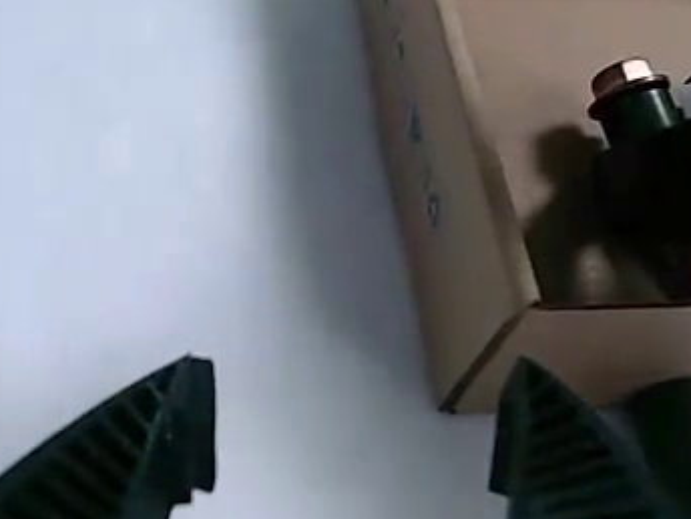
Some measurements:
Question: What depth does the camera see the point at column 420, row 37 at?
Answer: Maybe 20.8 centimetres.

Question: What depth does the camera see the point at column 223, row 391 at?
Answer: Maybe 19.6 centimetres.

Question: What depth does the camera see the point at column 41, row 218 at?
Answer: Maybe 20.5 centimetres.

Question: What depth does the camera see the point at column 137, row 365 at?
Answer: Maybe 19.4 centimetres.

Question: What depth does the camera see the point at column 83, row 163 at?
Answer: Maybe 21.4 centimetres.

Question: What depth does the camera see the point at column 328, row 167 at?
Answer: Maybe 23.1 centimetres.

